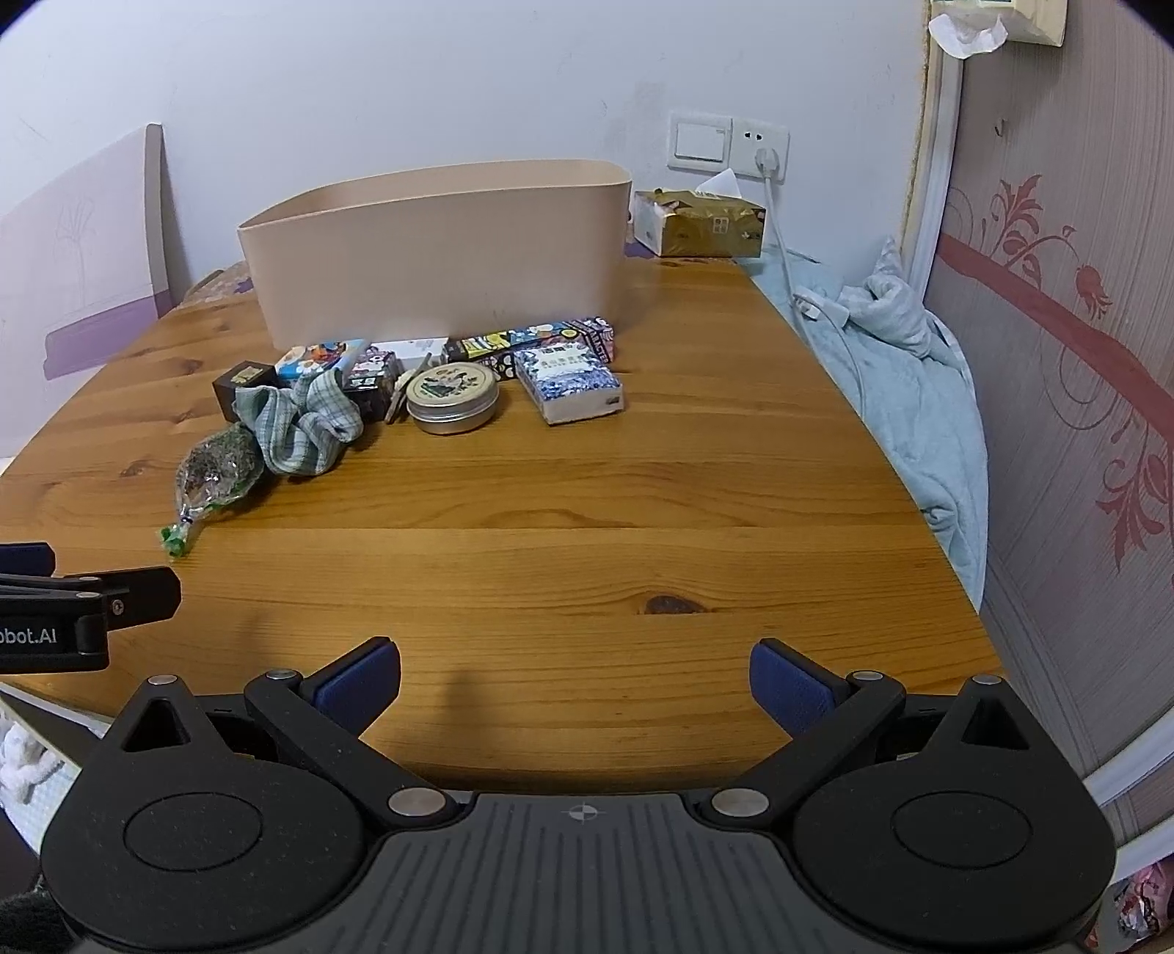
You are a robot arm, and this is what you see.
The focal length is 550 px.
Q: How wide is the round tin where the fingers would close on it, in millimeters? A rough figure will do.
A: 52
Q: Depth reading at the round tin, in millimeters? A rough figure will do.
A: 287
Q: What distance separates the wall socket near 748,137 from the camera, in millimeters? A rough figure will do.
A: 601
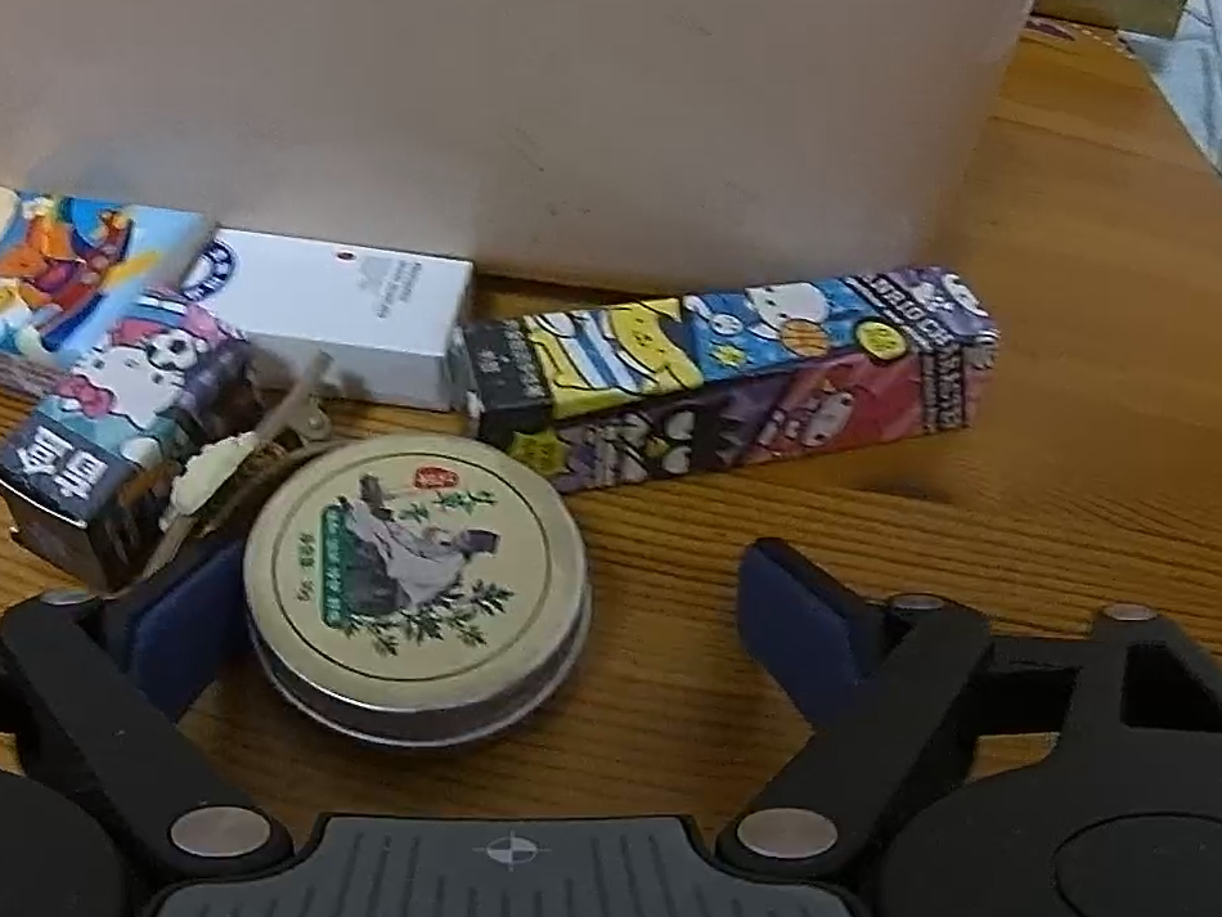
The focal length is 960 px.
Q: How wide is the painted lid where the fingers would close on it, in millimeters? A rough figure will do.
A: 50
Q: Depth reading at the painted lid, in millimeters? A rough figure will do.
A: 135
